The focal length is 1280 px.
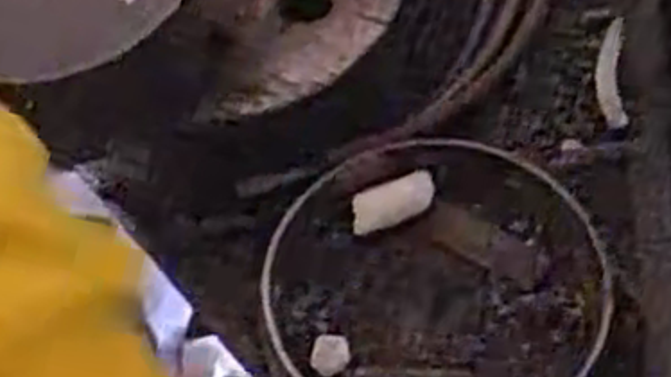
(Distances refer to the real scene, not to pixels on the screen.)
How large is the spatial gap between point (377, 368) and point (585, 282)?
0.061 m

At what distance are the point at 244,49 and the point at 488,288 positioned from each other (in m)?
0.092

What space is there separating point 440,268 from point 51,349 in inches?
6.20

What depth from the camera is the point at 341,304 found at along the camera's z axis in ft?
1.143

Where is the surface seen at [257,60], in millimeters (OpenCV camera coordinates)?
(-20, -33, 335)

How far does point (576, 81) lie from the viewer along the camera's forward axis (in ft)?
1.244

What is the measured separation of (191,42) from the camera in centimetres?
33.4

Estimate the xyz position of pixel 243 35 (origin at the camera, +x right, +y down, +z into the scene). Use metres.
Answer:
(-0.024, -0.041, 0.341)

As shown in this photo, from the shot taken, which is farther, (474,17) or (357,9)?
(474,17)

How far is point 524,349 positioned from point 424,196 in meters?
0.051

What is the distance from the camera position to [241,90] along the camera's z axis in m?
0.334

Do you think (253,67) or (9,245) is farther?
(253,67)

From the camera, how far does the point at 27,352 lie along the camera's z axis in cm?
21.2

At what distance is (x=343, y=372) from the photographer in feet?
1.106

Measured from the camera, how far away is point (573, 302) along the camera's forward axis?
1.132ft

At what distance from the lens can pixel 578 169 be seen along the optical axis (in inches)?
14.09

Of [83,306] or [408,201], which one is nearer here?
[83,306]

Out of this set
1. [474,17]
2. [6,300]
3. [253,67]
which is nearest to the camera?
[6,300]

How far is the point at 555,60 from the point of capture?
1.266 feet

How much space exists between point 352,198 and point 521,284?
2.06 inches

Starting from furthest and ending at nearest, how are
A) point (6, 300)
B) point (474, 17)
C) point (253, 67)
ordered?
point (474, 17) > point (253, 67) > point (6, 300)

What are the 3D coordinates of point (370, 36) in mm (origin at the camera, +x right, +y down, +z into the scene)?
(9, -41, 345)

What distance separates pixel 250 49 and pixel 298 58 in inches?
0.50
